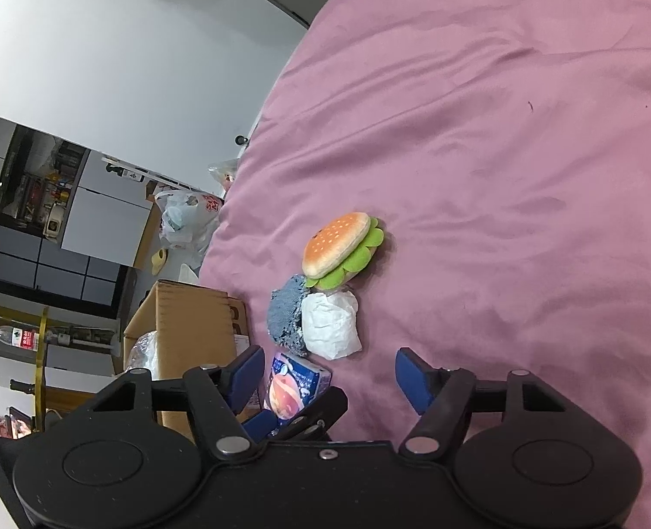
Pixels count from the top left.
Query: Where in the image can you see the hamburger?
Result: 341,248
